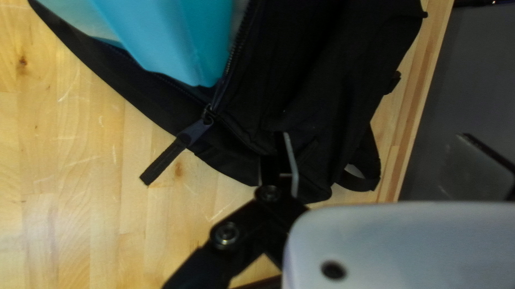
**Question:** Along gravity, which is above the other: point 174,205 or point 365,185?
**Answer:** Point 365,185

